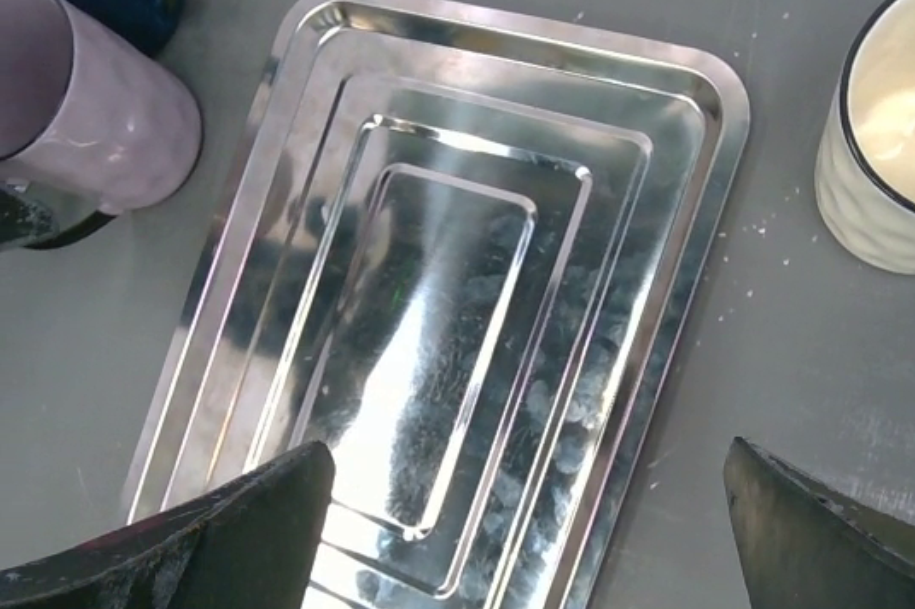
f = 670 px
Sharing only one half of the picture, left or right, which half would mostly show the pink mug?
left
Suppose the arm on whichever side of the frame is closer handles the pink mug. Is that the right-side arm?
no
